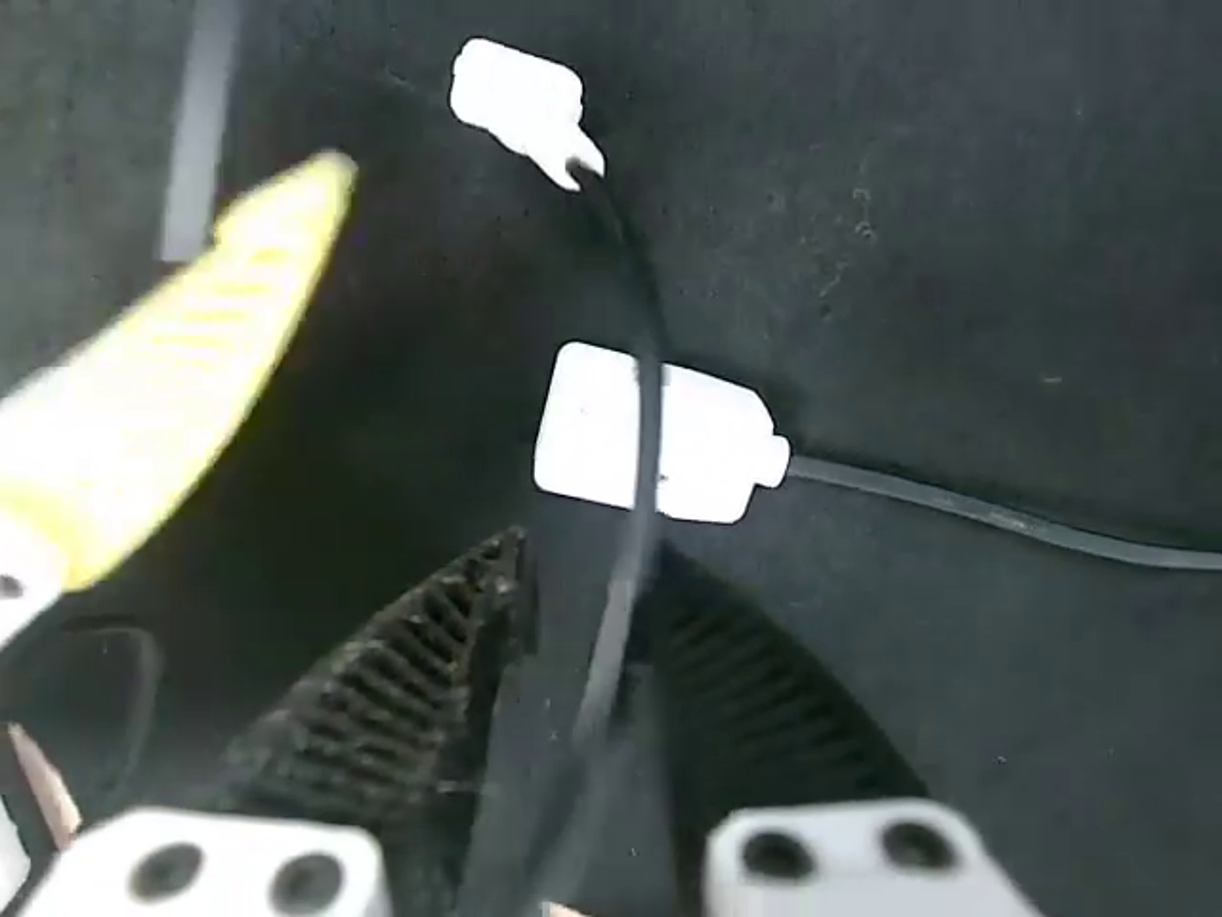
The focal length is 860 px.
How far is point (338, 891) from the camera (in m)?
0.071
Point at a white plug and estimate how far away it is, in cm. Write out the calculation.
Pixel: (510, 94)
Edge pixels: (459, 57), (600, 151)
Size in pixels = sqrt((600 - 459)**2 + (151 - 57)**2) = 169 px
Actual size ~ 3.4 cm
Distance = focal length * actual size / size in pixels = 860 * 3.4 / 169 = 17.3 cm
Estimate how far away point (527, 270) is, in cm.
19.1
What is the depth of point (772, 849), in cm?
7.6
